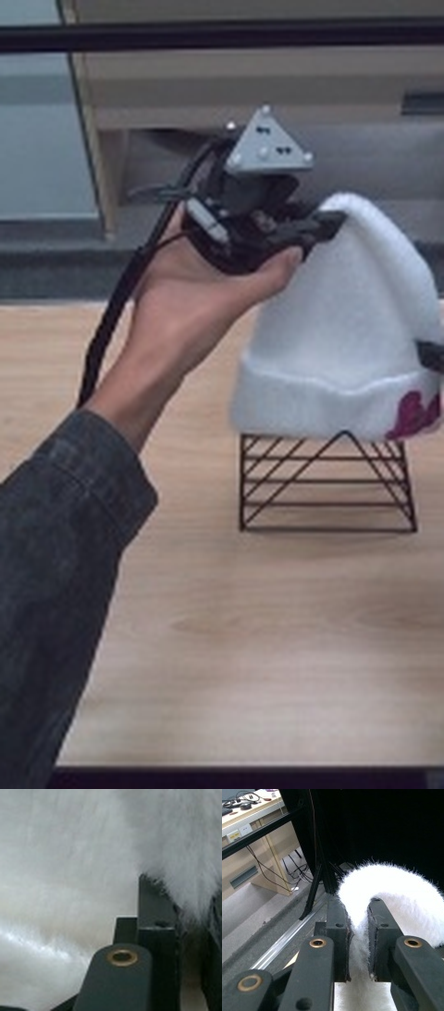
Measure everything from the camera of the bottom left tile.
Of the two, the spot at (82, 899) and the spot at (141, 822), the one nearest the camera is the spot at (141, 822).
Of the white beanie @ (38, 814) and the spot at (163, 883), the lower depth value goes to the spot at (163, 883).
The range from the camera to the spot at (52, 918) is 17.2 centimetres.
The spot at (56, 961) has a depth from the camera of 16.7 centimetres.
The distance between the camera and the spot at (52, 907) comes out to 17.1 centimetres.
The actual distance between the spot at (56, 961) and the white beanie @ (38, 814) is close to 6.3 centimetres.
